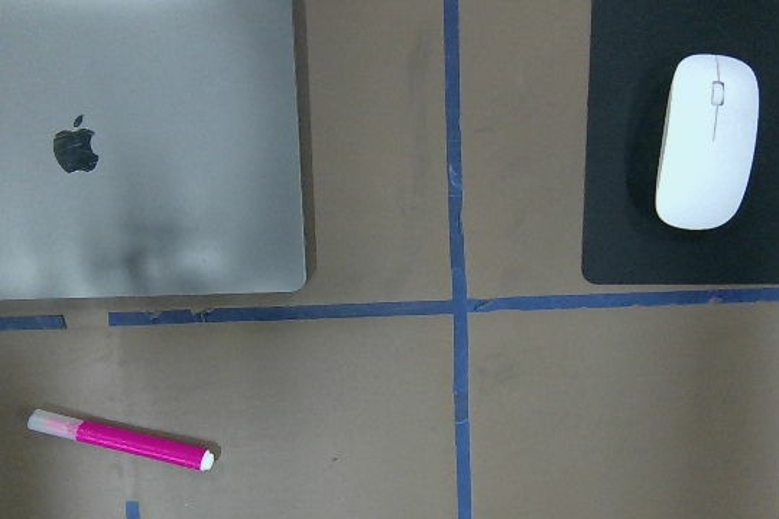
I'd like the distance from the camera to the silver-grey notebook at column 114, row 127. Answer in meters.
Approx. 0.45 m.
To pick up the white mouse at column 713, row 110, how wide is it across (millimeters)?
Approx. 58 mm.
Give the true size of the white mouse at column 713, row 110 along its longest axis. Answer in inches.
Approx. 4 in.
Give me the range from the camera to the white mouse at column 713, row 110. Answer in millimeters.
Approx. 425 mm.
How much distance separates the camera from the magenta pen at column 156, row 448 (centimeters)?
Approx. 49 cm.
